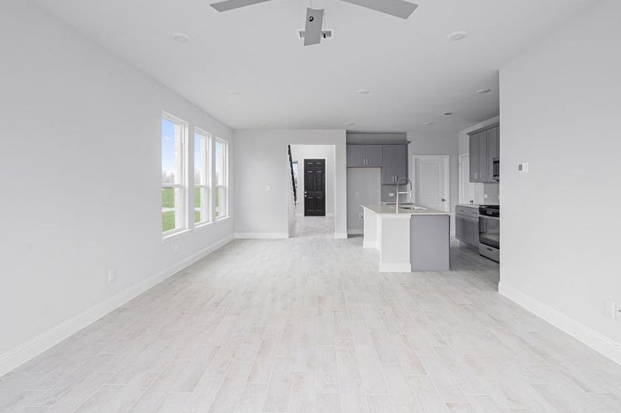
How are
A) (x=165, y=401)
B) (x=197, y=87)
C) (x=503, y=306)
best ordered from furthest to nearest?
(x=197, y=87), (x=503, y=306), (x=165, y=401)

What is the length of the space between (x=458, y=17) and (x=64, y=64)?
319cm

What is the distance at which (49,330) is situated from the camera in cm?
260

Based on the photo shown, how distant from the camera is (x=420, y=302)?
3.45m

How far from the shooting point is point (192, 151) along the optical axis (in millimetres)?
5407

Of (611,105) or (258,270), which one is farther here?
(258,270)

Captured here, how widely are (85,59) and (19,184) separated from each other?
1291mm

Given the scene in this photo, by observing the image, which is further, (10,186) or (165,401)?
(10,186)

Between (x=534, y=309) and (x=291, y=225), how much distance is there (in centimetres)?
758

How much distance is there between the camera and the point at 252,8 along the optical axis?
2.52m

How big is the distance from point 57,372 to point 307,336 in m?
1.67

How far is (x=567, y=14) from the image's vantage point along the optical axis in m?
2.54

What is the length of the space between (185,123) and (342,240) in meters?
4.04

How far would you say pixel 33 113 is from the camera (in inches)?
96.1

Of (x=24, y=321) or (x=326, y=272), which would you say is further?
(x=326, y=272)

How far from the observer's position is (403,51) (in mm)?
3277

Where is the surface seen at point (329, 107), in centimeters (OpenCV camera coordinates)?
(31, -166, 555)

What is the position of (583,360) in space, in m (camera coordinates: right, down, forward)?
(1.86, 1.05, 2.27)

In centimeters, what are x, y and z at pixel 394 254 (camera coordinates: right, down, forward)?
(118, 67, 474)

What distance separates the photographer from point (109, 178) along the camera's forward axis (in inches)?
131

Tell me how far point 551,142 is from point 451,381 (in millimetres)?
2206

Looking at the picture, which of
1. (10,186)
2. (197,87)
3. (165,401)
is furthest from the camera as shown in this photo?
(197,87)

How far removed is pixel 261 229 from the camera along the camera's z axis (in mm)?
7819
